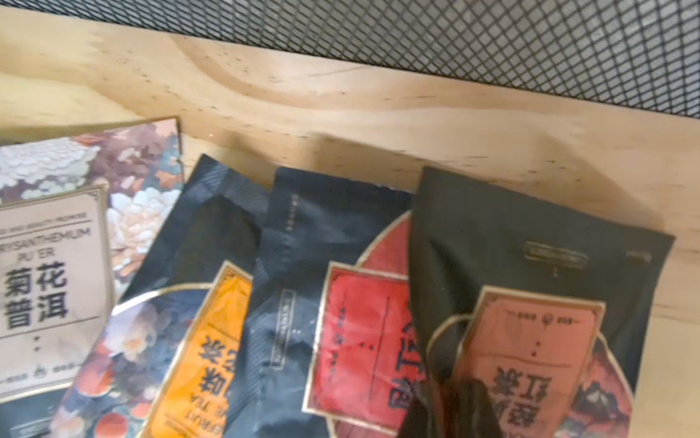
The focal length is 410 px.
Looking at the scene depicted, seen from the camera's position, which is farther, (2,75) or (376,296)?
(2,75)

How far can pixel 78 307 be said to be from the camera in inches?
5.52

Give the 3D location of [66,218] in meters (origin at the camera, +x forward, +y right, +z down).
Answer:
(0.141, -0.079, -0.002)

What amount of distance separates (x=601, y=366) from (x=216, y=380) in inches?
4.08

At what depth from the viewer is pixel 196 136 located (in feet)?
0.449

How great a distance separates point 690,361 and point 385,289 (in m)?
0.086

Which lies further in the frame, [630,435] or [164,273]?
[164,273]

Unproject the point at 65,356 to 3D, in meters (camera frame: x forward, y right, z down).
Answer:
(0.140, -0.076, 0.034)

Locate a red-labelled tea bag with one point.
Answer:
(533, 280)

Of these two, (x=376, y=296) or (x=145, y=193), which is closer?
(x=376, y=296)

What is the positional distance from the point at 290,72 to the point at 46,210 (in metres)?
0.079

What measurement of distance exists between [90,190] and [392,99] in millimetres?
93

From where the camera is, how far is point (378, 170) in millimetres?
122

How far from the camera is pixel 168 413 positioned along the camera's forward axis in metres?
0.132

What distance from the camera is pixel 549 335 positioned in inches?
3.94

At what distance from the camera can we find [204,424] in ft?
0.426

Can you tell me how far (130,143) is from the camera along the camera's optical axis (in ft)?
0.461

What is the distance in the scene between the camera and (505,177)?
0.370 ft
